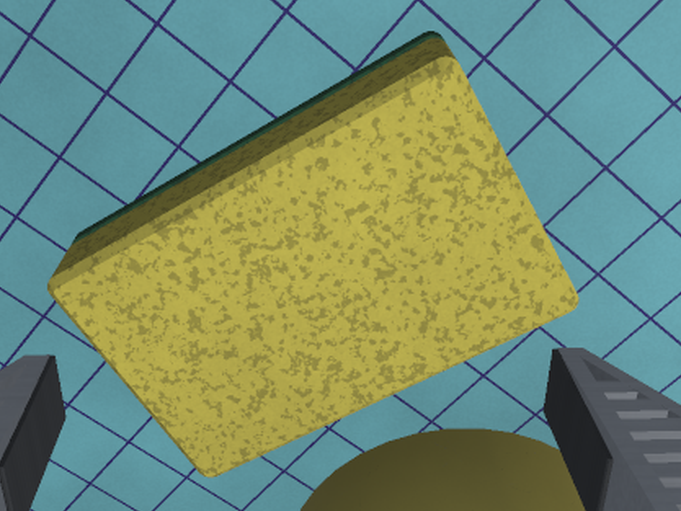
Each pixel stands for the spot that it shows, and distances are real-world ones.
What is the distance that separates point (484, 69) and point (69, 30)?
90mm

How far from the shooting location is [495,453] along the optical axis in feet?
0.71

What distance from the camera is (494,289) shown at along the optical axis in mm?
176

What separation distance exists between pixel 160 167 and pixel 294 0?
0.05 m

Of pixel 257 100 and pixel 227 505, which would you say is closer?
pixel 257 100

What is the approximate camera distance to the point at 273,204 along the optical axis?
16.6cm

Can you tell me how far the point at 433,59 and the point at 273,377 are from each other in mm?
77

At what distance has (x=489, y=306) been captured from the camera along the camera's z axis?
178mm

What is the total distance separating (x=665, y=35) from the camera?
0.589 ft

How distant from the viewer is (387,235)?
0.17 metres

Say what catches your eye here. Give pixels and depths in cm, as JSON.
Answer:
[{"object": "sponge", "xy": [317, 263], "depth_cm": 17.2}]

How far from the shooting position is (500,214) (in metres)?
0.17

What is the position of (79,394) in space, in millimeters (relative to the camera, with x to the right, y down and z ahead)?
(-70, 37, 218)

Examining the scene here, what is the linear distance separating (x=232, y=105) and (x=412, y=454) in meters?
0.10

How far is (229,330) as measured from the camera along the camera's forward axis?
17.9cm

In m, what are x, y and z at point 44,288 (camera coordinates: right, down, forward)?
(-0.074, 0.008, 0.203)
